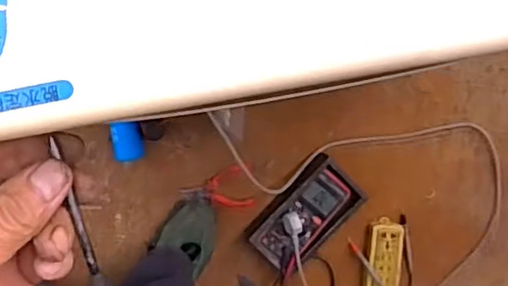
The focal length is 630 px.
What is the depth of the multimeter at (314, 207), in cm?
120.4
